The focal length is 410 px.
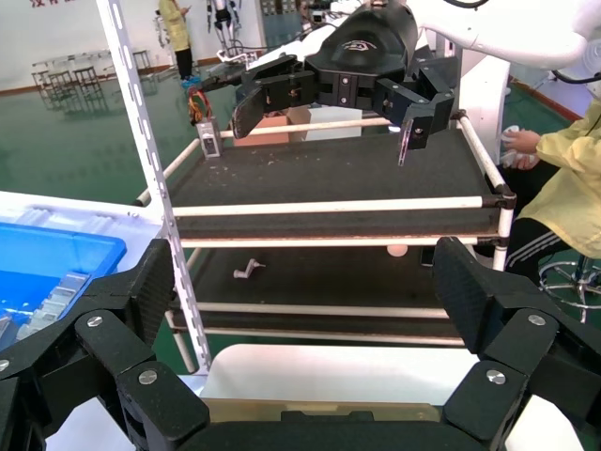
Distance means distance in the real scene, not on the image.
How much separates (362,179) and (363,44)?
1045 mm

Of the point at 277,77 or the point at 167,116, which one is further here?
the point at 167,116

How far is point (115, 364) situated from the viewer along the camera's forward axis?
0.088 metres

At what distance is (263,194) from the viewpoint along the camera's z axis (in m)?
1.320

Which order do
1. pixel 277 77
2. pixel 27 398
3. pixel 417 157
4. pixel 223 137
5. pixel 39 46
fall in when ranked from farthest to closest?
1. pixel 39 46
2. pixel 223 137
3. pixel 417 157
4. pixel 277 77
5. pixel 27 398

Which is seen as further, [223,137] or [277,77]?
[223,137]

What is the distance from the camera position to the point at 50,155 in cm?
398.8

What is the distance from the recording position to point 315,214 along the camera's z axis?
1.174m

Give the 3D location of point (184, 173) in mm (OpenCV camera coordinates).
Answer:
(-436, -196, 1514)

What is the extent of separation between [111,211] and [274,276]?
95.9cm

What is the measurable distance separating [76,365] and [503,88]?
2.400m

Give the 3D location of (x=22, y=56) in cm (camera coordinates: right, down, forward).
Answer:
(-386.9, -234.7, 544.7)

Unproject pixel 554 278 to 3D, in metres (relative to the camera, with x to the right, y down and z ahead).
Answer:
(1.266, 0.266, 2.096)

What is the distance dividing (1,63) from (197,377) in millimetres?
6644

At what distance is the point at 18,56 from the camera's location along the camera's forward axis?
5.443 m

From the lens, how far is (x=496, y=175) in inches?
46.74

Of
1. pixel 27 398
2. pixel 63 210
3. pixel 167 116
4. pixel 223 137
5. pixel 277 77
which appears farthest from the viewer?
pixel 167 116

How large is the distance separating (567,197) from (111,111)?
5199mm

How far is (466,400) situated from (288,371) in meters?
0.712

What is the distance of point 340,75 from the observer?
0.309 meters

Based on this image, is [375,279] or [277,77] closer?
[277,77]

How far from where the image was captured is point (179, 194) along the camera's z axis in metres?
1.375

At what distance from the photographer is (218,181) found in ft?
4.746
